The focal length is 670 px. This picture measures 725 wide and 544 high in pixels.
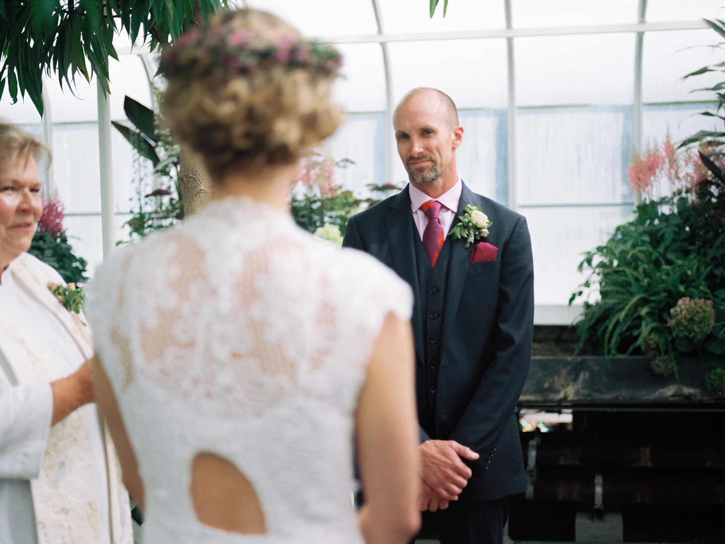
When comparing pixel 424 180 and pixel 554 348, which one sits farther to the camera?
pixel 554 348

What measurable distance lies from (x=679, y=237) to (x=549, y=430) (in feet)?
5.01

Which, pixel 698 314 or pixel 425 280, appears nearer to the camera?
pixel 425 280

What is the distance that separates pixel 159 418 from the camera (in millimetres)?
855

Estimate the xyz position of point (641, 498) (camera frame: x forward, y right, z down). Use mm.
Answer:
(3704, 1539, 1251)

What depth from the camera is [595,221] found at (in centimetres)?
587

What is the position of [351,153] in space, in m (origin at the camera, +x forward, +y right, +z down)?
(6.15, -0.10, -1.08)

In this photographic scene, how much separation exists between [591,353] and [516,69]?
2706mm

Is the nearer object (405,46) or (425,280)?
(425,280)

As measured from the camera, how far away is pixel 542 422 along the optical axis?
4.24 meters

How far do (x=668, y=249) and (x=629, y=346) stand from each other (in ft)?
2.23

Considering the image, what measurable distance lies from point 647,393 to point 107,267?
3608 millimetres

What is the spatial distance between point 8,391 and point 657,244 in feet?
13.6

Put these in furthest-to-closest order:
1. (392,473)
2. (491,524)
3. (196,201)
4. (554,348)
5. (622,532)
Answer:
(554,348) → (622,532) → (196,201) → (491,524) → (392,473)

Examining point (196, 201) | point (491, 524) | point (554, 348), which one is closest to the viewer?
point (491, 524)

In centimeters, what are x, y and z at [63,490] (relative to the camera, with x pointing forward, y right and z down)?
(145, -64, 47)

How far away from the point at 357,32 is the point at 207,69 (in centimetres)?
551

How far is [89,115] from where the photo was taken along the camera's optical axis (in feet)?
21.3

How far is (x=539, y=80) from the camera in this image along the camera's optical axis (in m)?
5.92

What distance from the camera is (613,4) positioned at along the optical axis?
5.65 metres

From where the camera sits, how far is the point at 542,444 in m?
4.06

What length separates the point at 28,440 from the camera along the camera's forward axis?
1365 millimetres

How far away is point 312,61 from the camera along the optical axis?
2.64 feet
